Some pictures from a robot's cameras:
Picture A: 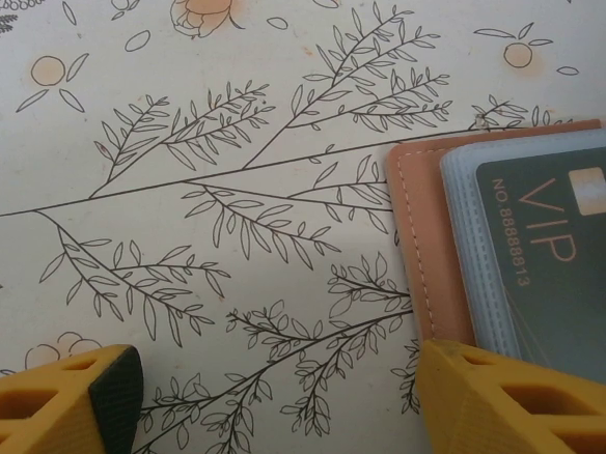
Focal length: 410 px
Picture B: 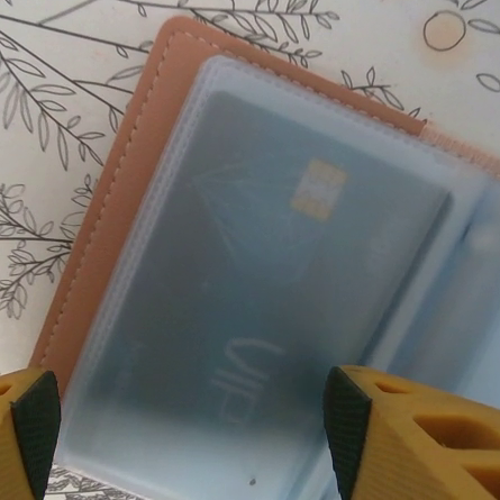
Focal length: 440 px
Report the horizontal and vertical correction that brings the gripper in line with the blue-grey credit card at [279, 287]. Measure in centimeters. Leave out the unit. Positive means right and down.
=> [1.8, -2.0]
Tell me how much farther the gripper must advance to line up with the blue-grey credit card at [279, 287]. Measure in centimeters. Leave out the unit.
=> 1.0
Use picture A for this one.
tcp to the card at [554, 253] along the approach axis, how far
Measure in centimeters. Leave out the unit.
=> 1.1
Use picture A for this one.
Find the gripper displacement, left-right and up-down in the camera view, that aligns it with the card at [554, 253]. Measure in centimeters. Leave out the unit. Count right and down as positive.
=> [6.4, -2.3]
